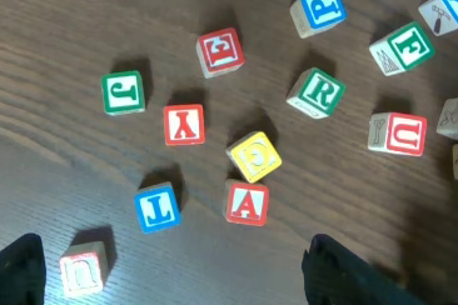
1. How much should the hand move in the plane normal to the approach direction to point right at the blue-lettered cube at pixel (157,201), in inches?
You'd move 0.4 in left and 4.9 in down.
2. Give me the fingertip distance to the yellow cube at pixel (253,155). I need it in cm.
22.6 cm from the fingertips.
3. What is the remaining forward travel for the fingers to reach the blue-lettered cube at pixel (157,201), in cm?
Approximately 17.8 cm.
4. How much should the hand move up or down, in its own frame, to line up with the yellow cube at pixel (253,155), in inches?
Move 3.7 in down.
